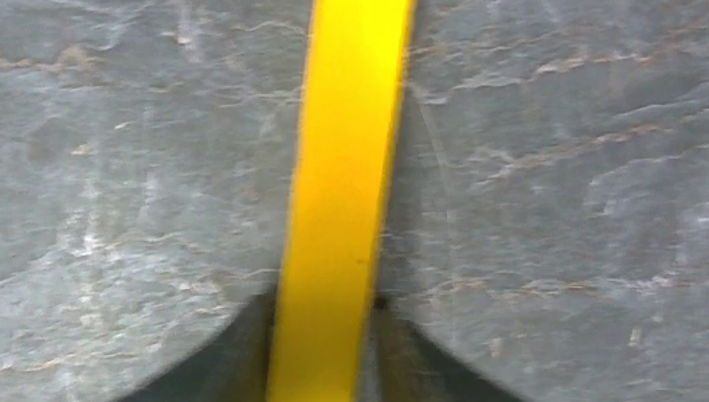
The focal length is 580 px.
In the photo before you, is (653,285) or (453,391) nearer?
(453,391)

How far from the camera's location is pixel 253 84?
0.484 feet

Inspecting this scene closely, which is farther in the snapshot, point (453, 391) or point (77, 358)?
point (77, 358)

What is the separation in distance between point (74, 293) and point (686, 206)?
0.17 metres

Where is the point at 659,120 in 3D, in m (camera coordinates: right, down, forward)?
(0.080, -0.021, 0.157)

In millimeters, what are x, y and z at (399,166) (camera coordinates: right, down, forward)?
(11, -9, 152)

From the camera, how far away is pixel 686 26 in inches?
6.13

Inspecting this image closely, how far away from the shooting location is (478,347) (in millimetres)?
158

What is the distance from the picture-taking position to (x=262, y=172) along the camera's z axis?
0.15 metres

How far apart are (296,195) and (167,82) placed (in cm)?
4.3

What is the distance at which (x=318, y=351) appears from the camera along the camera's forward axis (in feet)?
0.48

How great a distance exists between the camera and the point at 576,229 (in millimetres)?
158

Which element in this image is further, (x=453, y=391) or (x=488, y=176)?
(x=488, y=176)

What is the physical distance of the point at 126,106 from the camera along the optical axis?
5.71 inches

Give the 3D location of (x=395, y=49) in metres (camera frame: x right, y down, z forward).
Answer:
(0.010, -0.037, 0.145)

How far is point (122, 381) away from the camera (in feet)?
0.49

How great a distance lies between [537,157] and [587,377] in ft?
0.21

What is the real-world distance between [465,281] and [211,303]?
68 millimetres

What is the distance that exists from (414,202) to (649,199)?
0.06m

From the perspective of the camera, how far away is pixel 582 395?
162 mm

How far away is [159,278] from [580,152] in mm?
116
